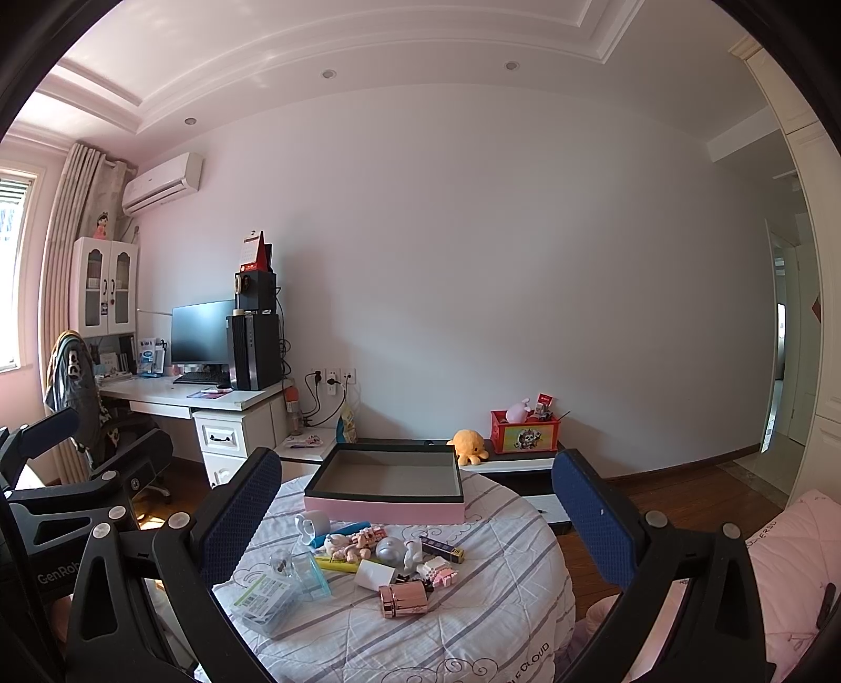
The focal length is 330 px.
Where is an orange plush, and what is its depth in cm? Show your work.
Pixel: (468, 442)
Edge pixels: (459, 430), (478, 464)
Size in pixels = sqrt((478 - 459)**2 + (464 - 430)**2) = 39 px
Real size ~ 17.6 cm
Distance from the camera = focal length * real size / size in pixels = 330 * 17.6 / 39 = 148.9 cm
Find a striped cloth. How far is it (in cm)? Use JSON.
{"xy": [500, 627], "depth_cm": 26.6}
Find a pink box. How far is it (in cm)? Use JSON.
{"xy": [383, 482], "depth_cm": 63.8}
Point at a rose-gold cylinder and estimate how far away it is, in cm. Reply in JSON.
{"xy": [401, 598], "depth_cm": 29.5}
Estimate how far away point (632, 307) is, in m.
1.549
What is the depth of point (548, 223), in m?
1.539
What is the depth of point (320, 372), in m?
1.690
